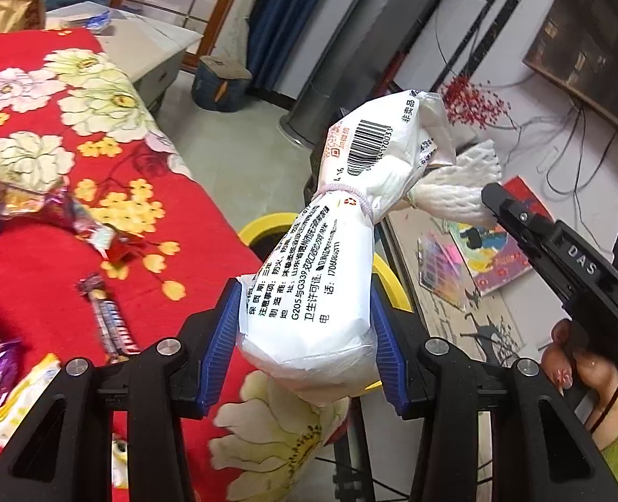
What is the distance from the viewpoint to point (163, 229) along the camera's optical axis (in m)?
0.257

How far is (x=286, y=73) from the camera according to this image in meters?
1.884

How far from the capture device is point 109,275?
0.202m

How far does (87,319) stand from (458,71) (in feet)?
5.082

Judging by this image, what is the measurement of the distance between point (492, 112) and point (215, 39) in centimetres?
182.5

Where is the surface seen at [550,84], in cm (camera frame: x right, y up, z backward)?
(81.6, 51.7, -72.0)

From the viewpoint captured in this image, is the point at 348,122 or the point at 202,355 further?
the point at 348,122

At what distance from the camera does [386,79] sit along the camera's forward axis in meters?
1.671

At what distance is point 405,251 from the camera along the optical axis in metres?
0.718

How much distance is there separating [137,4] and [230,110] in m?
1.214

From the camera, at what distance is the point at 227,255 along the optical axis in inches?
10.98

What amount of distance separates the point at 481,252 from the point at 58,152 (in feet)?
3.083

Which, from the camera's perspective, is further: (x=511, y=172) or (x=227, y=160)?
(x=227, y=160)

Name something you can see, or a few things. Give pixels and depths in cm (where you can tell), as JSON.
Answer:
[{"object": "white printed plastic bag", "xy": [325, 260], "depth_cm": 10.8}, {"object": "red flowered tablecloth", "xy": [15, 141]}, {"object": "candy bar", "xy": [111, 322], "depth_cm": 17.4}]

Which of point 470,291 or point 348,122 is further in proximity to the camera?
point 470,291

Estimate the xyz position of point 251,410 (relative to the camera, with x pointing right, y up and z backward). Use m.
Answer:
(-0.037, -0.110, -0.196)

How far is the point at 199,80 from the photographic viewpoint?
1.495 m

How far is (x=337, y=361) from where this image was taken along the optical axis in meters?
0.094
